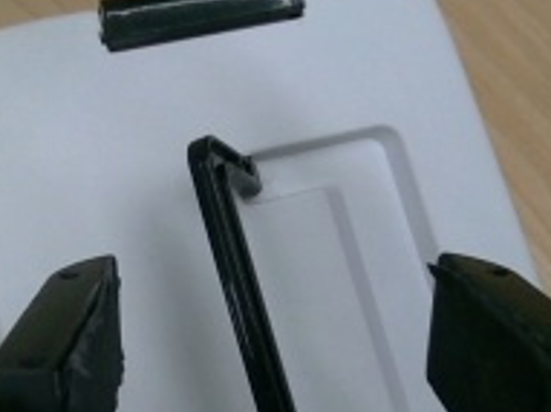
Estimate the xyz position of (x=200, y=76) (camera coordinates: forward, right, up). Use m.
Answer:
(0.211, -0.025, 0.043)

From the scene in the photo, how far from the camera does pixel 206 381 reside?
18.4 cm

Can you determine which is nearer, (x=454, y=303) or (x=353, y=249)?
(x=454, y=303)

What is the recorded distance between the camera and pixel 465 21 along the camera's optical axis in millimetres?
271

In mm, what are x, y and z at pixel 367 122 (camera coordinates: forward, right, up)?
(219, 31, 28)

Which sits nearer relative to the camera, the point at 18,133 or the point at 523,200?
the point at 18,133

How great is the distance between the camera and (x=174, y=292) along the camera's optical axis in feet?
0.620

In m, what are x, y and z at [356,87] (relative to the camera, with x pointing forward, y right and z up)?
(0.222, 0.027, 0.040)

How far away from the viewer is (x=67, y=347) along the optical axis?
2.83 inches

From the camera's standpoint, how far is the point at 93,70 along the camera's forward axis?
203mm

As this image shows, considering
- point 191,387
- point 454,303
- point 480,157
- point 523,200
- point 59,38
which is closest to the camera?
point 454,303

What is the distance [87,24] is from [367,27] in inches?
3.80

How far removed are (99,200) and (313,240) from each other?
69 millimetres

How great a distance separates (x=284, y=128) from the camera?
0.696 feet

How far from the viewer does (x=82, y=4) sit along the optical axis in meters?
0.236

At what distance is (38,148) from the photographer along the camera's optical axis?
0.631 ft

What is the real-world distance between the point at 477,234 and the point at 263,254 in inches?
2.88

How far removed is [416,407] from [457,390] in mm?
114

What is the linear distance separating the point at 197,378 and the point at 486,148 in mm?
127

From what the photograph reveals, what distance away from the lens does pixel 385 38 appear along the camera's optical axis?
230 millimetres

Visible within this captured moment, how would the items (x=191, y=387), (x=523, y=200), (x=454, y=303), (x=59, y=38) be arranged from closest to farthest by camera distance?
1. (x=454, y=303)
2. (x=191, y=387)
3. (x=59, y=38)
4. (x=523, y=200)

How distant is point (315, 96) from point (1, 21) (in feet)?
0.388

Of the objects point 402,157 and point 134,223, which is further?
point 402,157
